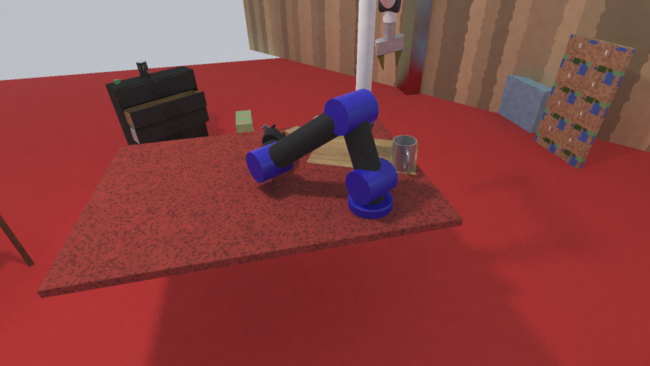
Prompt: Judging from the image, how far is the spot at 327,283 from the mug at 403,153?
Response: 878 mm

Prompt: I want to know how far the mug at 403,153 is from the camera.
Response: 1236 mm

Prompt: camera to the spot at 220,221 distance pls
Response: 1074 mm

Prompt: Can you tell me whether the spot at 557,250 or the spot at 408,175 is closer to the camera?
Response: the spot at 408,175

Prompt: Does the camera see the spot at 130,281 from a shorter distance than the spot at 327,283? Yes or no?
Response: yes

Prompt: Can you tell how far the spot at 425,197 is from the camera?
Response: 1153 mm

